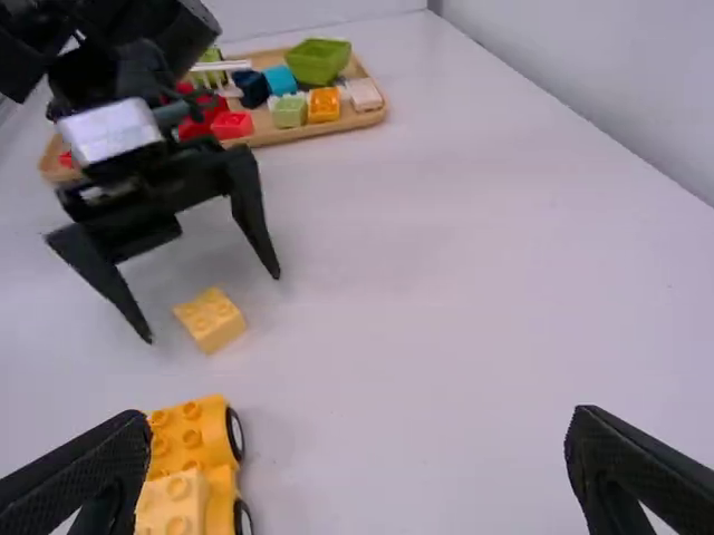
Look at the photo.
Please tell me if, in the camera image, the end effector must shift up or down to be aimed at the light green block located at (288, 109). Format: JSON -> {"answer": "up"}
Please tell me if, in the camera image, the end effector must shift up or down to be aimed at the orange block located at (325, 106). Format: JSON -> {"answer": "up"}
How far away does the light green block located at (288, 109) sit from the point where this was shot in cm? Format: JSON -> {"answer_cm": 47.3}
